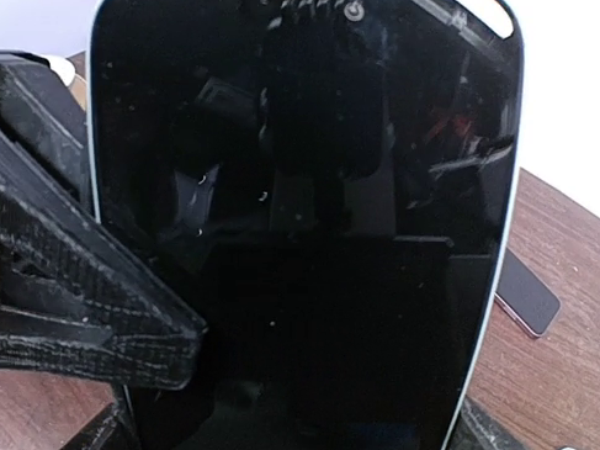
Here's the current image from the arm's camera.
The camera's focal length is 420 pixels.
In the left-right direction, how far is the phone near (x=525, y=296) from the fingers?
0.253 m right
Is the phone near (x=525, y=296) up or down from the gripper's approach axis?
down
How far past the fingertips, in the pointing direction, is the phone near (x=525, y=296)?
0.248 m
